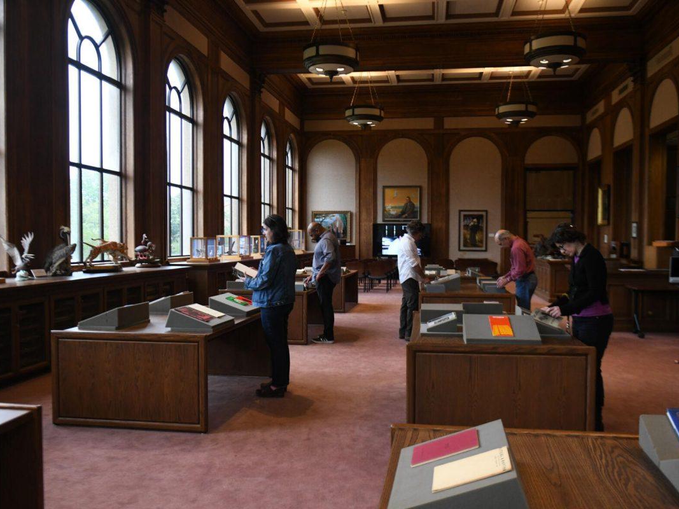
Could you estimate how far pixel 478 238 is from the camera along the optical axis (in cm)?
1821

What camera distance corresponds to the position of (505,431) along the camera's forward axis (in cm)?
212

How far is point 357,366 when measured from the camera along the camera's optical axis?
252 inches

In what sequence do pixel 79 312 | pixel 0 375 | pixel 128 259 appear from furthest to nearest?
pixel 128 259 > pixel 79 312 > pixel 0 375

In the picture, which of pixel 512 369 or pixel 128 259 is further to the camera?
pixel 128 259

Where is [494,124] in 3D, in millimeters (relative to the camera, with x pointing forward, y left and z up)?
(17876, -4833, 4067)

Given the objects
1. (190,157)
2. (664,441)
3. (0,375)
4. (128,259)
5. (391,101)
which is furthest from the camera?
(391,101)

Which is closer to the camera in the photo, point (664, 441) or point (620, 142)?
point (664, 441)

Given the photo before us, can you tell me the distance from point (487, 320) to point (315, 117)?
15.8m

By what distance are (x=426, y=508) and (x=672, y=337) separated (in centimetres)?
844

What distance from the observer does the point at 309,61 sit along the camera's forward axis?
31.2 feet

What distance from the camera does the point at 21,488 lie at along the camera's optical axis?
6.58 feet

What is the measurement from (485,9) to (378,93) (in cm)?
658

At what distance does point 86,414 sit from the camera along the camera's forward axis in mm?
4238

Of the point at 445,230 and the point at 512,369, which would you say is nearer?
the point at 512,369

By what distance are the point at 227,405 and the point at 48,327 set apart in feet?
7.46

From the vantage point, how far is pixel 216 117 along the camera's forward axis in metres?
11.5

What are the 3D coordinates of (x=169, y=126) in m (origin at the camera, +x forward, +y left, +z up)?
(9.97, 2.95, 2.22)

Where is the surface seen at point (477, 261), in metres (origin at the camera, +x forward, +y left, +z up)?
(17.51, -4.23, -0.22)

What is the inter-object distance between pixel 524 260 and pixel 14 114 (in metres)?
6.14

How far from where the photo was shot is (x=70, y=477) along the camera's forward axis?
338 centimetres

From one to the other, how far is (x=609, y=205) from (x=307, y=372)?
1188 centimetres

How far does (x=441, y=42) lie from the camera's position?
1270cm
